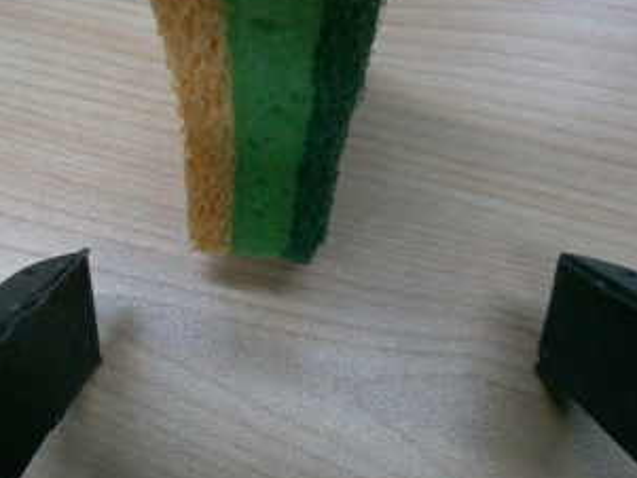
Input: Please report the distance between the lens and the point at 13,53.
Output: Approx. 129 mm.
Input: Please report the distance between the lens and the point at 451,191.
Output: Approx. 117 mm.
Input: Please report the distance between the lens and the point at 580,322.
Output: Approx. 77 mm.
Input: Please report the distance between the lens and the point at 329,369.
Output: Approx. 96 mm.
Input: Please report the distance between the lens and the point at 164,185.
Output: Approx. 112 mm.
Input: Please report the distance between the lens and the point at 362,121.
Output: Approx. 125 mm.
